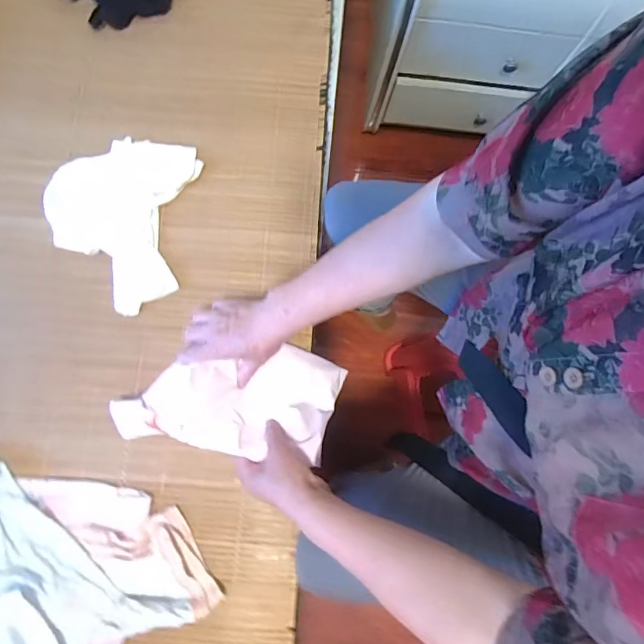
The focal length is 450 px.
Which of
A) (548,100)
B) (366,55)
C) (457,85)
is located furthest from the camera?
(366,55)

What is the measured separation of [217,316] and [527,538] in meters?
0.39

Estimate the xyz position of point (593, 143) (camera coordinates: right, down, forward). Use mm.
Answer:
(149, -99, 249)

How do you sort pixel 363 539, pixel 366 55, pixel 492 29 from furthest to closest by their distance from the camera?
1. pixel 366 55
2. pixel 492 29
3. pixel 363 539

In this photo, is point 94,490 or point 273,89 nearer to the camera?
point 94,490

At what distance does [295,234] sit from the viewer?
0.63 metres

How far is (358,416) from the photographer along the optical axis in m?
1.00

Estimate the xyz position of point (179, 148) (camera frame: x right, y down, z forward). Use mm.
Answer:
(-207, -251, 632)

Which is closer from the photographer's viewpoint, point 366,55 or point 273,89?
point 273,89

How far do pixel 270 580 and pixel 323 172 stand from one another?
53.8 centimetres

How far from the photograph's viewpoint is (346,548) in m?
0.40

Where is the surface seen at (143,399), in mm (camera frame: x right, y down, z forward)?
(-213, 92, 530)

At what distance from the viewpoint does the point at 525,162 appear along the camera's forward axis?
0.934ft

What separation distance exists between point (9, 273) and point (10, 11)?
0.43 metres

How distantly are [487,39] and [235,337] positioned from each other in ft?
2.42

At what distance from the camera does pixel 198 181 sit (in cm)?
63.6

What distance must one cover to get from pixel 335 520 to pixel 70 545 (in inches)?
12.77

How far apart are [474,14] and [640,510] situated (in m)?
0.83

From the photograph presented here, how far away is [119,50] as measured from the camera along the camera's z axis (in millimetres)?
669

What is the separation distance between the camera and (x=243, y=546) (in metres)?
0.54

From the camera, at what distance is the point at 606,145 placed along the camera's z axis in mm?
246

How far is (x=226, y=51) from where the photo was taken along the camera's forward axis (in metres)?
0.68

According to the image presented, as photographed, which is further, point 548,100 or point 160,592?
point 160,592
